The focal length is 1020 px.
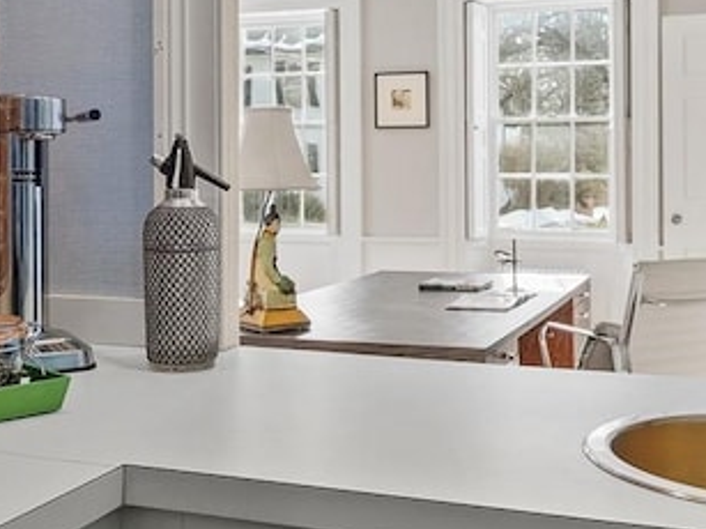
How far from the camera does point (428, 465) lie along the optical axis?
1.06 meters

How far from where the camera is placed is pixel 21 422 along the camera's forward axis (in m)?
1.26

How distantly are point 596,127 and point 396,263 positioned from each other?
1408mm

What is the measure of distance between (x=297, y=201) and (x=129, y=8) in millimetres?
4684

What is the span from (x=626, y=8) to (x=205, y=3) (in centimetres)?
435

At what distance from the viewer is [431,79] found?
235 inches

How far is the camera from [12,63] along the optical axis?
1812 mm

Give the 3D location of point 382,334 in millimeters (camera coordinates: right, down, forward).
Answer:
(83, 193, 2866)

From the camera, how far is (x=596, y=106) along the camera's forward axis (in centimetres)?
573

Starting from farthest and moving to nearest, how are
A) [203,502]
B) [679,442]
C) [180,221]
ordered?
[180,221], [679,442], [203,502]

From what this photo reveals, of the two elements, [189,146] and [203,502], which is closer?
[203,502]

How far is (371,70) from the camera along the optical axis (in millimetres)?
6112

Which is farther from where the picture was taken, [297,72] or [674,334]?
[297,72]

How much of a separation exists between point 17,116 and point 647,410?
1.01m

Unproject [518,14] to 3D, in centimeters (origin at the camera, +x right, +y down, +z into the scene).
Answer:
(97, -146, 590)

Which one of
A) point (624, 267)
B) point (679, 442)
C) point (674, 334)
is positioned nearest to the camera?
point (679, 442)

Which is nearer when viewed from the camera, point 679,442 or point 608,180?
point 679,442

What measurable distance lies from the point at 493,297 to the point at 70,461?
104 inches

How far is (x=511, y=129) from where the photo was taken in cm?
594

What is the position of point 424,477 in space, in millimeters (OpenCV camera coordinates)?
(70, 208, 1019)

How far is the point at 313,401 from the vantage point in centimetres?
136

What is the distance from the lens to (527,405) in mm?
1335

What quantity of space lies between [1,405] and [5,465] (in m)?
0.20
